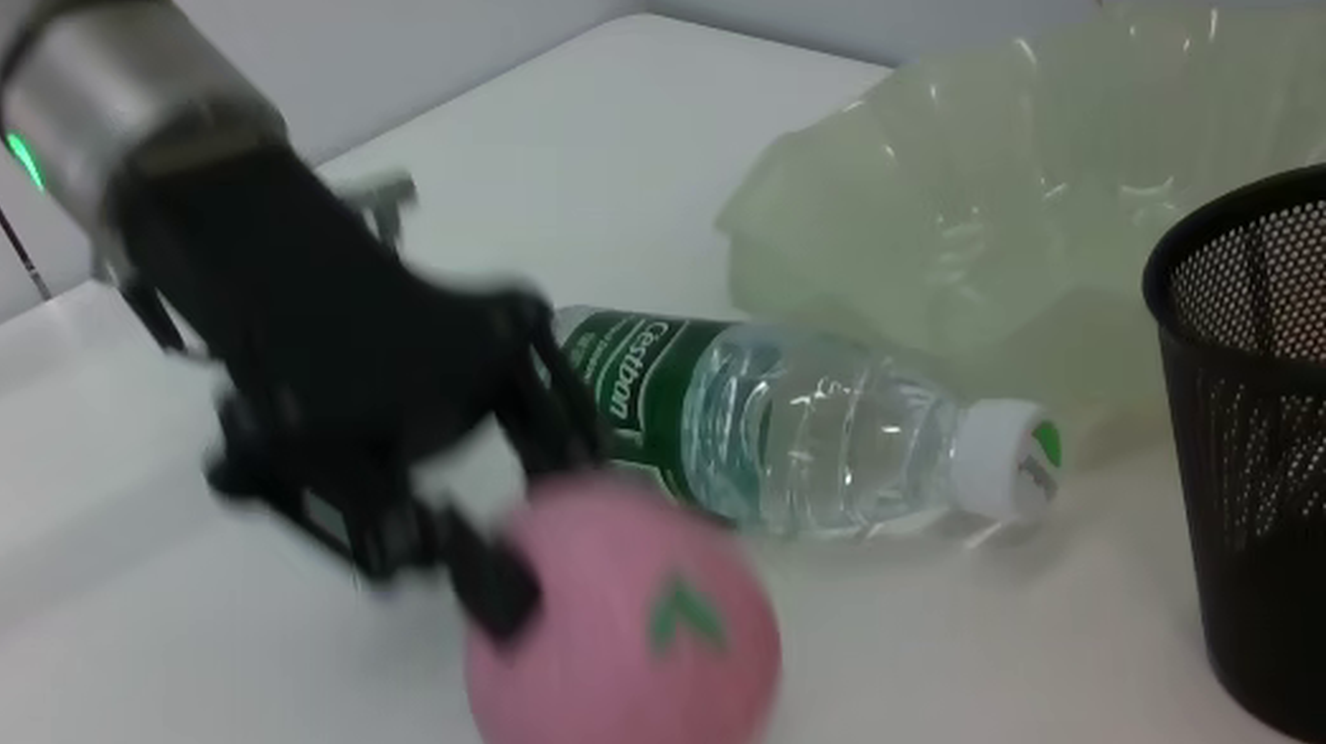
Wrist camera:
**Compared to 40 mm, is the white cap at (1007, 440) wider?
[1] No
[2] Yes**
1

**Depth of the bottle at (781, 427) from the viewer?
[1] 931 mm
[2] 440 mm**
2

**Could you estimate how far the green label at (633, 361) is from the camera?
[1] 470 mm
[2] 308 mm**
1

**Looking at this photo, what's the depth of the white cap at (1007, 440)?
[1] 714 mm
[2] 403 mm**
2

